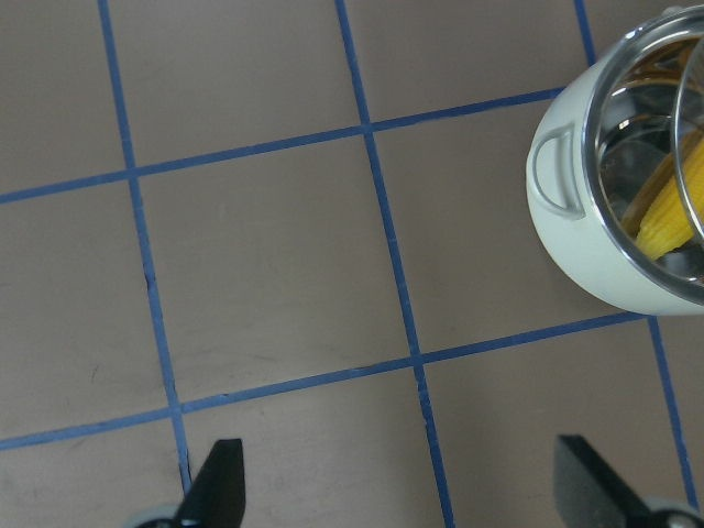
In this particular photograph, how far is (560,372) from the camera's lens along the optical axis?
502 millimetres

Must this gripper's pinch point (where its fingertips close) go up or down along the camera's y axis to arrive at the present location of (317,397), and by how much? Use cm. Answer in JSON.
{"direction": "down", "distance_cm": 7.2}

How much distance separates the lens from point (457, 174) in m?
0.513

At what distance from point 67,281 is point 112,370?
0.098m

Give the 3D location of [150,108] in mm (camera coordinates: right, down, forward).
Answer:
(-207, -155, 510)

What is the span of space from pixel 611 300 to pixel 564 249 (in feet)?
0.214

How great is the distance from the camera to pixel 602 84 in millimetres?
386

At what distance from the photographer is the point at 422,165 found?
0.512 metres

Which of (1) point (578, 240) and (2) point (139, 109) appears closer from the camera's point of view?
(1) point (578, 240)

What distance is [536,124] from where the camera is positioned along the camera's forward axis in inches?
20.40

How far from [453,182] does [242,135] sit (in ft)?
0.712

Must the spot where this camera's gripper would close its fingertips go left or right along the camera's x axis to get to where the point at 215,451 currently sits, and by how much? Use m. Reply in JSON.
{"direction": "left", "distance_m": 0.050}

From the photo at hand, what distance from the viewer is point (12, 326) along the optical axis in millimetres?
493

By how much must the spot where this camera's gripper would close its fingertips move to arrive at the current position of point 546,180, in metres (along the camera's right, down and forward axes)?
(0.139, -0.124, 0.246)

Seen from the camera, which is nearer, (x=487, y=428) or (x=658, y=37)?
(x=658, y=37)

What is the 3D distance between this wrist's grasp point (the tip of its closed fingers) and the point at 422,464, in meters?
0.364

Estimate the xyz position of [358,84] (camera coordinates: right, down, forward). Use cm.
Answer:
(0.1, -18.2, 51.7)

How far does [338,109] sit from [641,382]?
0.407 metres

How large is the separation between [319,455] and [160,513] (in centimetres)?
16.1

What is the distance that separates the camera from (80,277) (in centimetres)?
49.7

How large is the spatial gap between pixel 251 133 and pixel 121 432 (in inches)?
12.52

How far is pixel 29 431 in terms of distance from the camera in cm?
48.7

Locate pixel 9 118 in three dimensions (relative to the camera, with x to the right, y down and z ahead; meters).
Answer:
(-0.348, -0.145, 0.506)

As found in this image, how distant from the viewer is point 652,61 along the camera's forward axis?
428 millimetres

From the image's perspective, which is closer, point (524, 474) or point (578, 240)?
point (578, 240)
